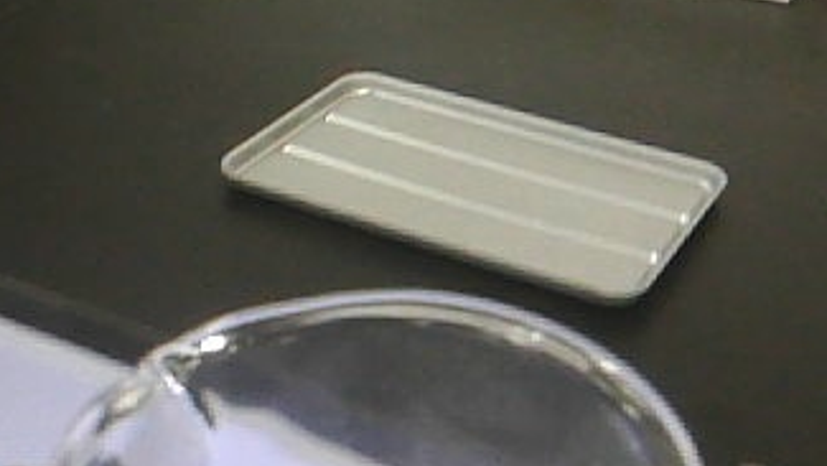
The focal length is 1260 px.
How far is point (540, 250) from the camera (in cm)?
60.7
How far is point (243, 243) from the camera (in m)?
0.625
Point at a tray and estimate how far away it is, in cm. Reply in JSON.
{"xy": [576, 210], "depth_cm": 64.2}
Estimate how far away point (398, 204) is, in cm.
64.5
